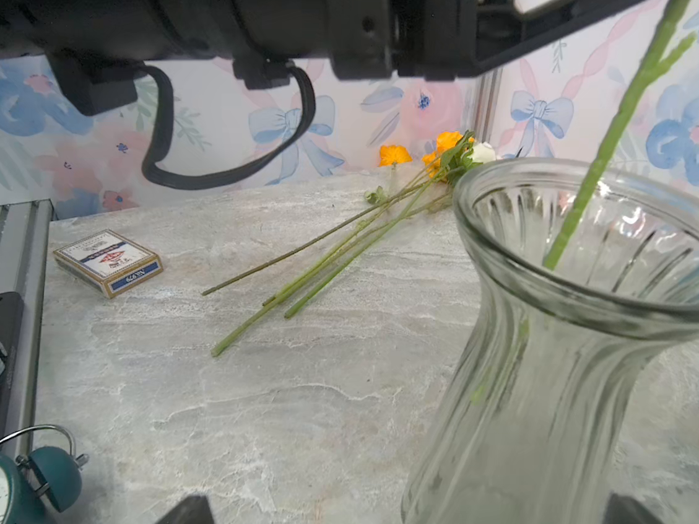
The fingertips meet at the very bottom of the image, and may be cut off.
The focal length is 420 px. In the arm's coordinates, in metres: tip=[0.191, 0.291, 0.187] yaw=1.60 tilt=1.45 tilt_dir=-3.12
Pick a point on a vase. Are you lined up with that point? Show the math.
Vase: at (660, 275)
Spot straight below the gripper: below the image
Error right in the image ≈ 0.092 m
Error up in the image ≈ 0.075 m
Image right, in the arm's axes = (cos(yaw), sin(yaw)) = (cos(1.60), sin(1.60)) = (-0.029, 1.000)
Image up, in the arm's axes = (-sin(yaw), cos(yaw)) = (-1.000, -0.029)
Move = error right × image right + error up × image up = 0.092 × (-0.029, 1.000) + 0.075 × (-1.000, -0.029) = (-0.078, 0.090) m
Target = tip + move = (0.191, 0.291) + (-0.078, 0.090) = (0.113, 0.381) m
Distance to move = √((-0.078)² + 0.090²) = 0.119 m
Lined up (within 0.02 m)? 0.119 ≥ 0.02, so no
